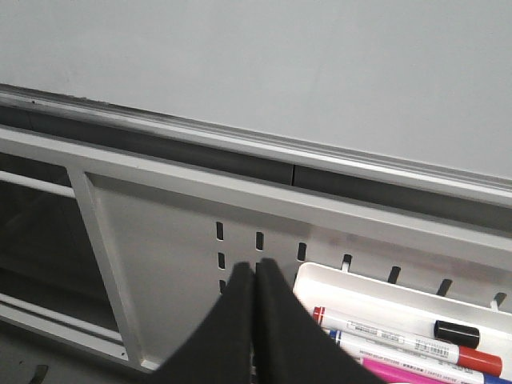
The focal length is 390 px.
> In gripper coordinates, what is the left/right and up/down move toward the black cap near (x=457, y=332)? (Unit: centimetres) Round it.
Right by 17 centimetres; down by 16 centimetres.
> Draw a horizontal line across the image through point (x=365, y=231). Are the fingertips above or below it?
Below.
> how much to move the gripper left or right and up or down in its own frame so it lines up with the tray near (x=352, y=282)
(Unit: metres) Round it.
Right by 0.09 metres; down by 0.14 metres.
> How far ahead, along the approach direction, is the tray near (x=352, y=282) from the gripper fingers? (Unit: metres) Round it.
0.20 metres.
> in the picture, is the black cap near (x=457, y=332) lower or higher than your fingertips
Lower.
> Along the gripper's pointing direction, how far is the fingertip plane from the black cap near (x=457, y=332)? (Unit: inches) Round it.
6 inches.
